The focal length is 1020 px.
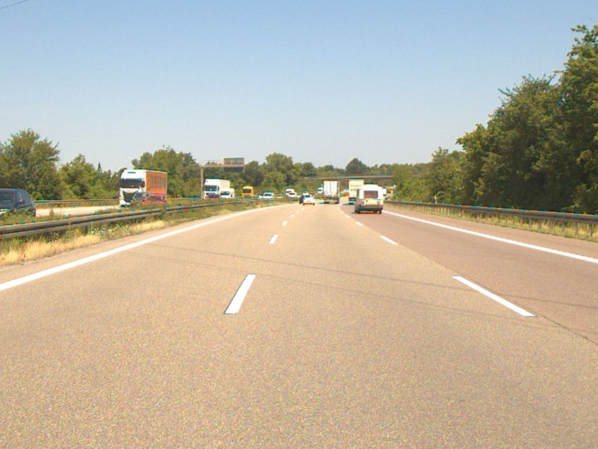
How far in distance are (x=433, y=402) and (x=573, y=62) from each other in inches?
1804

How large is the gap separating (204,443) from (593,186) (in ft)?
153

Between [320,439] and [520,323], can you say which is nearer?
[320,439]

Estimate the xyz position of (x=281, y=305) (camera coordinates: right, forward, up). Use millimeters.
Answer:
(-237, 13516, -1018)

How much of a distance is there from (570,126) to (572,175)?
514cm

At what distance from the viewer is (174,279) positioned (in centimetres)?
1760

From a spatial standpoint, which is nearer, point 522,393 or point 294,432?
point 294,432

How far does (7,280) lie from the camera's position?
55.9 ft

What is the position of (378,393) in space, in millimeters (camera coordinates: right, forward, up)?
(598, 7723, -1210)

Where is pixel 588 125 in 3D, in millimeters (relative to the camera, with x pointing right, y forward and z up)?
(14564, 51055, 4745)

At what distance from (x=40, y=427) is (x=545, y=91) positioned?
49022mm

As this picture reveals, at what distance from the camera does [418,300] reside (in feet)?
47.1

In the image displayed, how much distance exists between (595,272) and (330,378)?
12.0 metres

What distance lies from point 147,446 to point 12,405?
1714mm

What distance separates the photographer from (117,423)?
6697 mm

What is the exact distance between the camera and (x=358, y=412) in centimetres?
715

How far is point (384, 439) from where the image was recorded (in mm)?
6405

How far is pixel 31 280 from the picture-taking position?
1722cm

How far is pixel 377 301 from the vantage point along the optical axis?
14.1 meters

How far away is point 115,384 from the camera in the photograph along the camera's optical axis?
798 cm

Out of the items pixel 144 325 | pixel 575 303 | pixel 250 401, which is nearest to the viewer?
pixel 250 401

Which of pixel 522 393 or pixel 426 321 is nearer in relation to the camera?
pixel 522 393

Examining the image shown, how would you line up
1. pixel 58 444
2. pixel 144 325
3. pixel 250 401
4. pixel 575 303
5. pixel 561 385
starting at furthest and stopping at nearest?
1. pixel 575 303
2. pixel 144 325
3. pixel 561 385
4. pixel 250 401
5. pixel 58 444
